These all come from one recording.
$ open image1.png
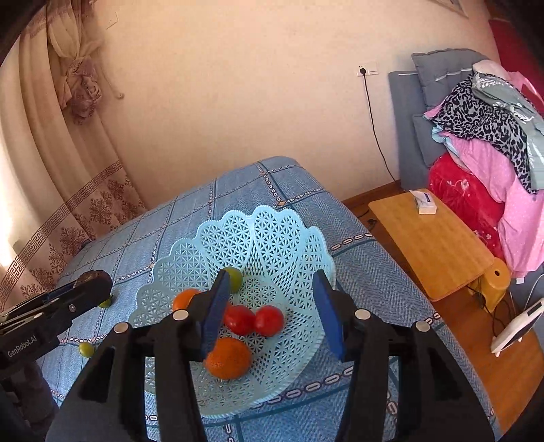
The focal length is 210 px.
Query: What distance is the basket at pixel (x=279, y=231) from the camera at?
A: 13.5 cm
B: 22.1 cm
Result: B
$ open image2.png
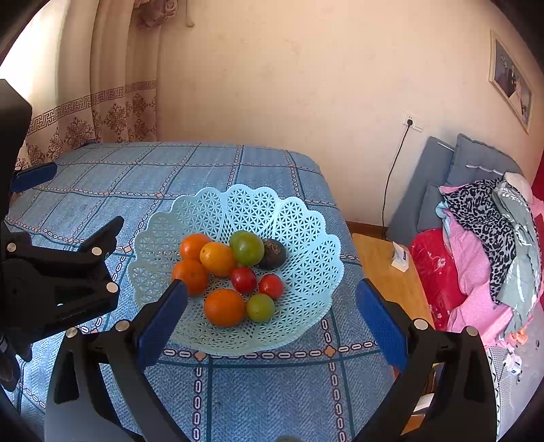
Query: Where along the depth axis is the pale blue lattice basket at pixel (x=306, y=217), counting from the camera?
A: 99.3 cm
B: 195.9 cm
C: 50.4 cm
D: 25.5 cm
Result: D
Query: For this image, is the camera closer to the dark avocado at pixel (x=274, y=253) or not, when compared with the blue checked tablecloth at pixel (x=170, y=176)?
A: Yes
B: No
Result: A
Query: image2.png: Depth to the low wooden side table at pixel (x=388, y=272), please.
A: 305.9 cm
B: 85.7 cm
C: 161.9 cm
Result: B
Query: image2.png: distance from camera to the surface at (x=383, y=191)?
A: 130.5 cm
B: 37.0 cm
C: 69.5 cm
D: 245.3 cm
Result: A
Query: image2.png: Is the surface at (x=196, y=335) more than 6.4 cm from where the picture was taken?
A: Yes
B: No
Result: A
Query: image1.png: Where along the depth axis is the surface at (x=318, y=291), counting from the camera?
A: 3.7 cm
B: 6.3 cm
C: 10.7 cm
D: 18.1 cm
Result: C
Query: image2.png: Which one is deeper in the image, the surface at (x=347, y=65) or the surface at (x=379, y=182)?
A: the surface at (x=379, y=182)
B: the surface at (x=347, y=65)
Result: A
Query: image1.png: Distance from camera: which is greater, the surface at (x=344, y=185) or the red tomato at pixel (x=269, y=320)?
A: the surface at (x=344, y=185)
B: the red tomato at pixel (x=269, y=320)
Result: A
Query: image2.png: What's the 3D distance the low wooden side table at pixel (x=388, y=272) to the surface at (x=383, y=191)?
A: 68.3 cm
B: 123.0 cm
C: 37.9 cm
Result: A
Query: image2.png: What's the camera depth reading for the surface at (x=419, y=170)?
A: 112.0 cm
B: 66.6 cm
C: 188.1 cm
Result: A
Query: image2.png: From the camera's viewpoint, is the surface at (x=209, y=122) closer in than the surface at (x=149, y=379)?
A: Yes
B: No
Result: B
